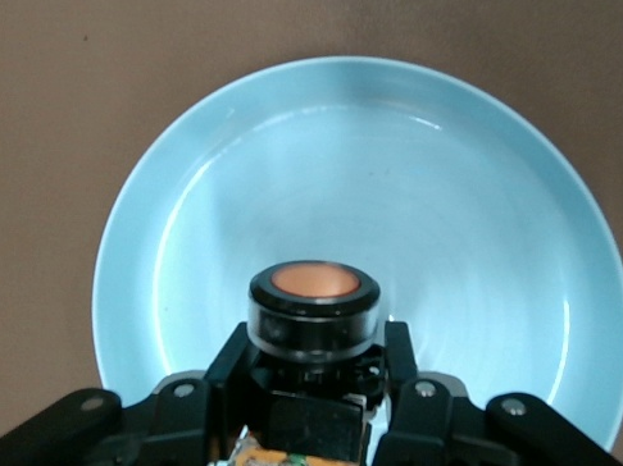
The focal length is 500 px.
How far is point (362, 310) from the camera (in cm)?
12.4
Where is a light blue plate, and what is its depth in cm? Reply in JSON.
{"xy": [380, 167], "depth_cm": 17.8}
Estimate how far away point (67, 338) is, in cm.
20.8
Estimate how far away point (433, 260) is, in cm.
17.8
